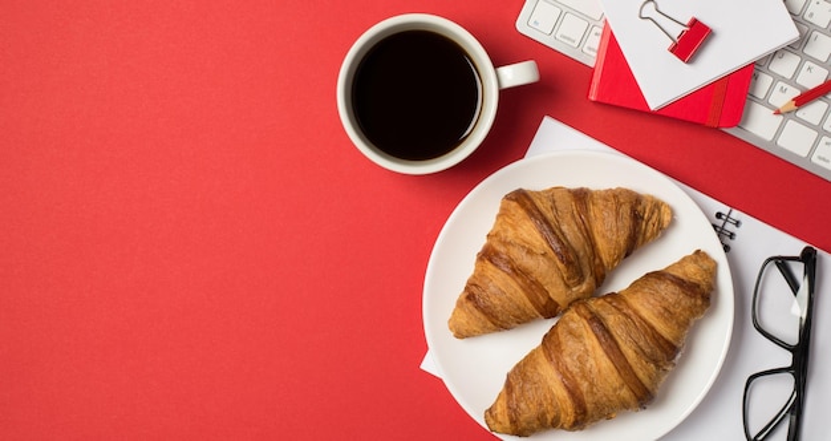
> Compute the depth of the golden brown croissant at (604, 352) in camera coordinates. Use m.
0.673 metres
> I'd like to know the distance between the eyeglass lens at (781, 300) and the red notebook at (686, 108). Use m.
0.131 metres
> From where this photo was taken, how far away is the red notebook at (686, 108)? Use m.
0.719 metres
